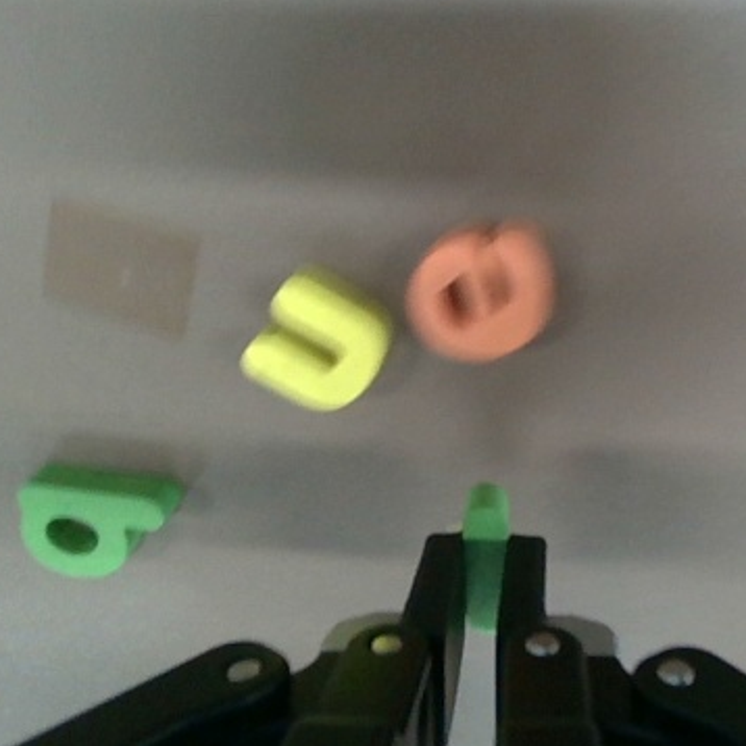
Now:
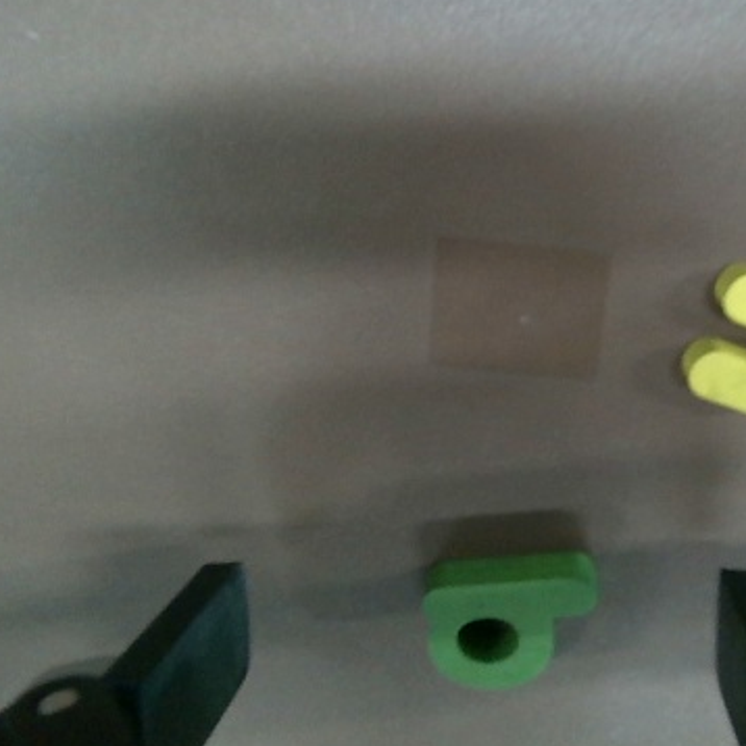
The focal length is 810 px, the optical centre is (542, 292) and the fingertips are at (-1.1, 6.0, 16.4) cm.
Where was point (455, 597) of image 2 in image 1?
[46, 495]
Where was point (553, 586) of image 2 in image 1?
[128, 502]
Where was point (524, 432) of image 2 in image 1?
[121, 370]
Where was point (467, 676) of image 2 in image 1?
[54, 562]
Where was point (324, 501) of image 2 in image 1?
out of view
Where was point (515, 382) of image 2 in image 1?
[115, 327]
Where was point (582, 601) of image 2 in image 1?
[151, 519]
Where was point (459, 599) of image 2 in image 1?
[49, 498]
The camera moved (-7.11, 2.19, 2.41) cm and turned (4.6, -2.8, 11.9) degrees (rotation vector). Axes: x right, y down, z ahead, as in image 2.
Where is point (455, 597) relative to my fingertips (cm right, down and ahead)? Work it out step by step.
In image 1: (46, 495)
Lens distortion: small
With the camera's turn undone = (46, 495) rotated by (-4.6, 2.8, -11.9) degrees = (144, 654)
Shift in x = 144 - 455 = -311 px
Pixels from centre = 144 - 542 = -398 px
Depth = (focal length × move right - pixels from centre × move ahead) / shift = (810 × (-7.11) - (-398) × 2.41) / (-311) = (-5759.1 - (-959.18)) / (-311) = -4799.92 / (-311) = 15.4 cm
Right of the camera = (x - centre x) × depth / focal length = (455 - 542) × 15.4 / 810 = -1.7 cm
Down from the camera = (y - centre y) × depth / focal length = (597 - 292) × 15.4 / 810 = 5.8 cm
Offset = (right, down, depth) - fingertips = (-1.7, 5.8, 15.4) - (-1.1, 6.0, 16.4) = (-0.6, -0.2, -1.0) cm
Between the fingers? yes
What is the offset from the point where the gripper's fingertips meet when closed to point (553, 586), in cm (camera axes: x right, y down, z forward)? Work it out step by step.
In image 1: (128, 502)
Lens distortion: small
With the camera's turn undone = (128, 502) rotated by (-4.6, 2.8, -11.9) degrees = (224, 645)
Shift in x = 224 - 553 = -329 px
Pixels from centre = 224 - 542 = -318 px
Depth = (focal length × move right - pixels from centre × move ahead) / shift = (810 × (-7.11) - (-318) × 2.41) / (-329) = (-5759.1 - (-766.38)) / (-329) = -4992.72 / (-329) = 15.2 cm
Right of the camera = (x - centre x) × depth / focal length = (553 - 542) × 15.2 / 810 = 0.2 cm
Down from the camera = (y - centre y) × depth / focal length = (586 - 292) × 15.2 / 810 = 5.5 cm
Offset = (right, down, depth) - fingertips = (0.2, 5.5, 15.2) - (-1.1, 6.0, 16.4) = (1.3, -0.5, -1.2) cm
Between the fingers? yes
